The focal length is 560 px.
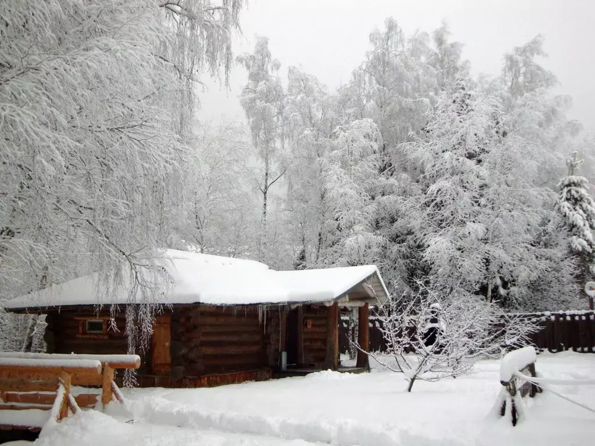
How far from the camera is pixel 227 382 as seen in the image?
46.5 ft

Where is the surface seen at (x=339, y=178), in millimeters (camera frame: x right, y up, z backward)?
(1786, 1884, -23703)

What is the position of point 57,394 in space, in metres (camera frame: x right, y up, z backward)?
(-3.49, -2.49, -8.12)

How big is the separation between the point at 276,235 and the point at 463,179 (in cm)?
904

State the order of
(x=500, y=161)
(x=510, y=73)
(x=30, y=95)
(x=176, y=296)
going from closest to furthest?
(x=30, y=95), (x=176, y=296), (x=500, y=161), (x=510, y=73)

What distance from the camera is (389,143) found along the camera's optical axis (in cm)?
2627

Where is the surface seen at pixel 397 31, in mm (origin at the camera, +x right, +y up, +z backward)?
(4792, 9181, -26734)

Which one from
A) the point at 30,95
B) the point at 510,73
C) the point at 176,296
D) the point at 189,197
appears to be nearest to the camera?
the point at 30,95

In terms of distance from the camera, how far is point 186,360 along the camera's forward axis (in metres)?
13.5

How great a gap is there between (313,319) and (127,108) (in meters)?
11.7

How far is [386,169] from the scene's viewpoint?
25.8 m

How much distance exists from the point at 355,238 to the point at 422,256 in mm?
3790

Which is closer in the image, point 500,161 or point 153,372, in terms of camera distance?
point 153,372

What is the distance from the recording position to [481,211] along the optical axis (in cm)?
2181

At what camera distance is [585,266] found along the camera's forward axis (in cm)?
2519

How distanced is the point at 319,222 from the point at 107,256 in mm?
18394

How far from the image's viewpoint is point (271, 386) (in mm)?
12930

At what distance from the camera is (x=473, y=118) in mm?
21984

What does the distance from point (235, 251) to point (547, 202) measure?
13934 mm

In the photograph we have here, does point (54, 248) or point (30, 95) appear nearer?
point (30, 95)

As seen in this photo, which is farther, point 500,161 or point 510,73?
point 510,73

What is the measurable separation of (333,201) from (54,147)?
18.8 metres

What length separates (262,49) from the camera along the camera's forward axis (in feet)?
92.2
